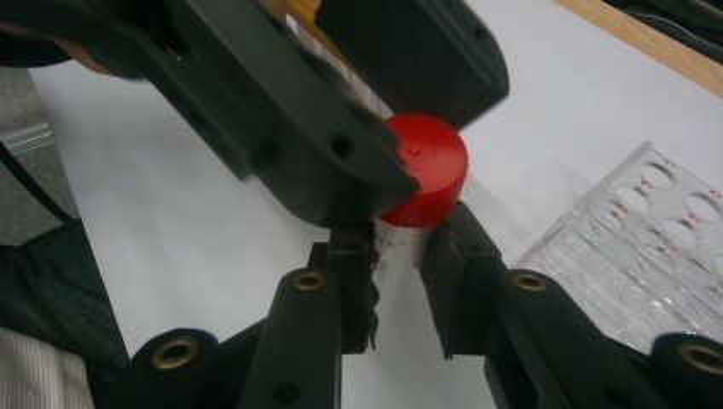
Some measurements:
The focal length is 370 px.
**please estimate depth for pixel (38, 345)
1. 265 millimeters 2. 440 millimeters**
1

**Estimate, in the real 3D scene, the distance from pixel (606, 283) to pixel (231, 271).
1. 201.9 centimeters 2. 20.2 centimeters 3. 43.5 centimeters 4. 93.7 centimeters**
2

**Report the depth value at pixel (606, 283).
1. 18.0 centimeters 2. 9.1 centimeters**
1

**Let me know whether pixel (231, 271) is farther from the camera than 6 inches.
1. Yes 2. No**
1

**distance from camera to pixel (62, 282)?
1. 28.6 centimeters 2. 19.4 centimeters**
1

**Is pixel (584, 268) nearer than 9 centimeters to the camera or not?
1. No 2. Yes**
1

